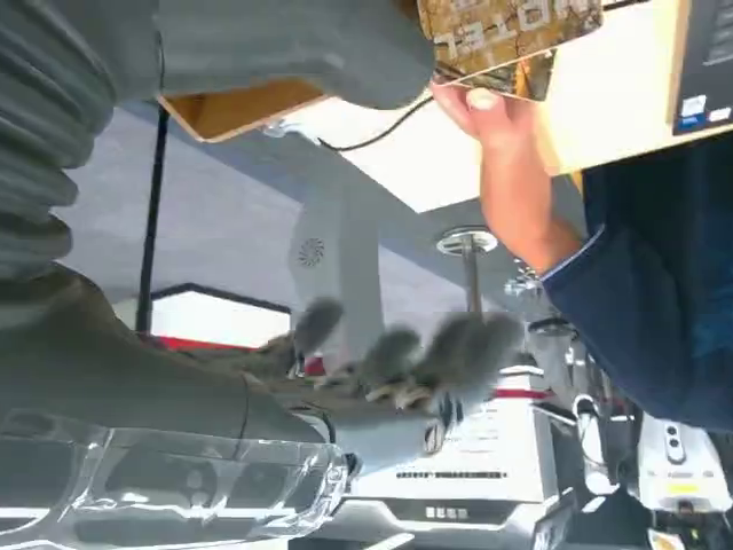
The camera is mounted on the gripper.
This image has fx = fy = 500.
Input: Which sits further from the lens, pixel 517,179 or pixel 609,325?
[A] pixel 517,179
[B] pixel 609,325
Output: B
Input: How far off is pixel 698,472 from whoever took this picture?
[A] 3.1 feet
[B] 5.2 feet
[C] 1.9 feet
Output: B
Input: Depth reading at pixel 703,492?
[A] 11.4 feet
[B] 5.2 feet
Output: B
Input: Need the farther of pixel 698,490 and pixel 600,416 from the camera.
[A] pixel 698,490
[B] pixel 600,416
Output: B
